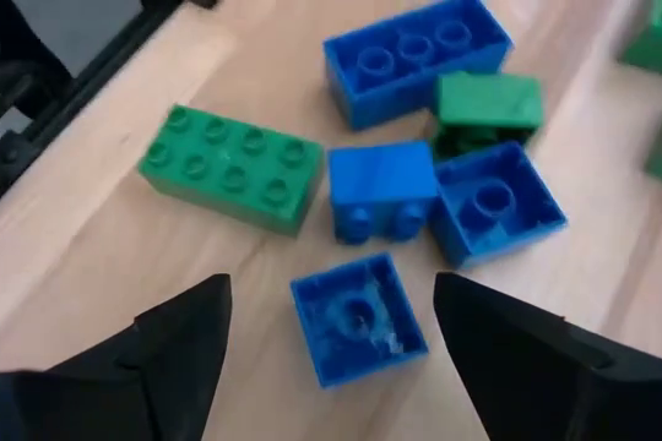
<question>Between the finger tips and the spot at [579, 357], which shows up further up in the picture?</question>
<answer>the finger tips</answer>
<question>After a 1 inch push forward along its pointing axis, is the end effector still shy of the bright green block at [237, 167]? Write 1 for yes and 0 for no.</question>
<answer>1</answer>
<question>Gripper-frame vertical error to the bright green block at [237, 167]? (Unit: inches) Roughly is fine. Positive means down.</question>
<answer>-1</answer>
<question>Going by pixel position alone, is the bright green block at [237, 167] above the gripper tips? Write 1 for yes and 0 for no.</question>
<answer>1</answer>
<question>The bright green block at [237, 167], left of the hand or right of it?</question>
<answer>left</answer>
